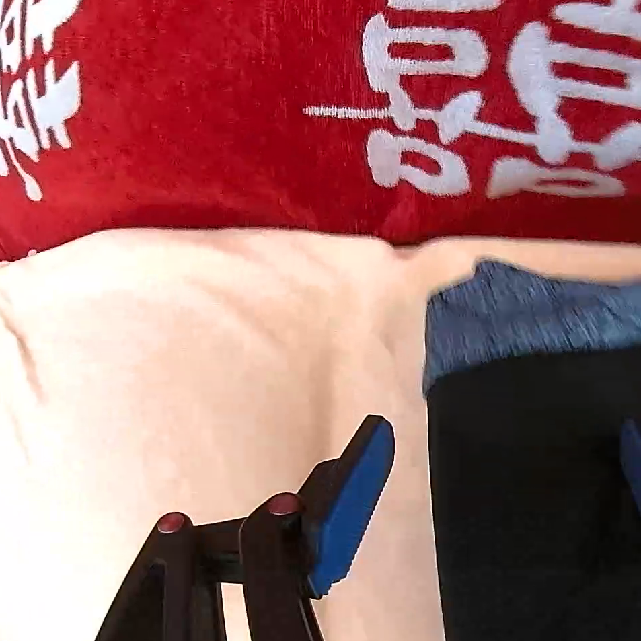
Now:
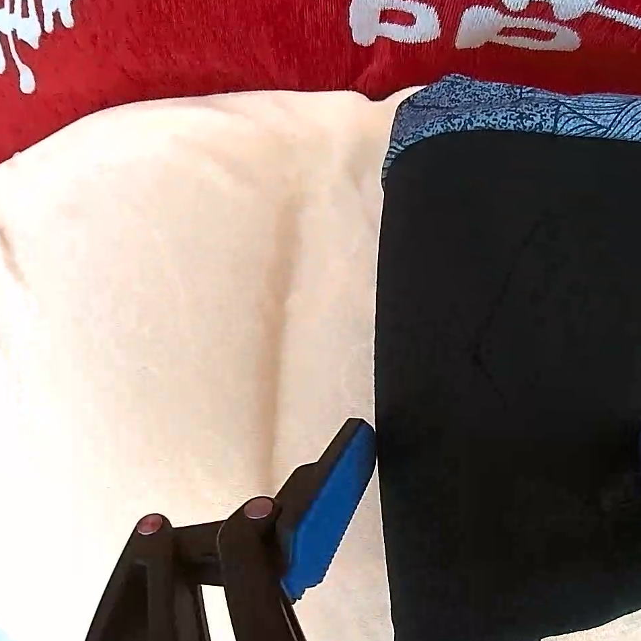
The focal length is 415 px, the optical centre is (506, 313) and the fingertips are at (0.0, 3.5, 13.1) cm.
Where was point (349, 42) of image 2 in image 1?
[369, 183]
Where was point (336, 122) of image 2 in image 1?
[362, 277]
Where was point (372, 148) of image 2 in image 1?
[404, 315]
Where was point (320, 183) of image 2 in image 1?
[351, 340]
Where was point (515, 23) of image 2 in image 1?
[553, 175]
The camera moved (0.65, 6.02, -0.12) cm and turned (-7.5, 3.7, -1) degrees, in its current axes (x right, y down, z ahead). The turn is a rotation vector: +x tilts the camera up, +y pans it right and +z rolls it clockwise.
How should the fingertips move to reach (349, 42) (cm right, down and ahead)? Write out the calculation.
In image 1: (369, 183)
Lens distortion: too large to triangulate
Estimated depth ≈ 18.9 cm
Right of the camera ≈ -9.1 cm
Down from the camera ≈ -15.6 cm
From the fingertips = (right, down, depth) − fingertips = (-9.1, -15.6, 18.9) − (0.0, 3.5, 13.1) = (-9.1, -19.1, 5.8) cm
If I closed now, would that point be between the fingertips? no
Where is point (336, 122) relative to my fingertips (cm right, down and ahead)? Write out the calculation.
In image 1: (362, 277)
Lens distortion: too large to triangulate
Estimated depth ≈ 20.2 cm
Right of the camera ≈ -9.6 cm
Down from the camera ≈ -10.8 cm
From the fingertips = (right, down, depth) − fingertips = (-9.6, -10.8, 20.2) − (0.0, 3.5, 13.1) = (-9.6, -14.3, 7.1) cm
If I closed now, would that point be between the fingertips? no
